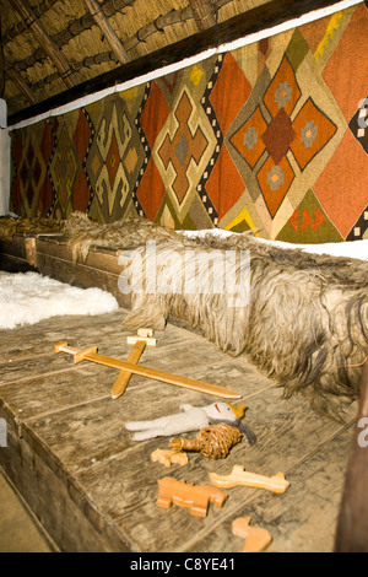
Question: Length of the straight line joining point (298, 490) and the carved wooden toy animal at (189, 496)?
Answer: The distance is about 8.4 inches.

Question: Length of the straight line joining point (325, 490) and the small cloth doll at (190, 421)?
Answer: The distance is about 11.8 inches.

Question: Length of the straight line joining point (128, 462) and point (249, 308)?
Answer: The distance is about 26.8 inches.

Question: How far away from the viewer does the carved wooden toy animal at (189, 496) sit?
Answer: Somewhere near 30.5 inches.

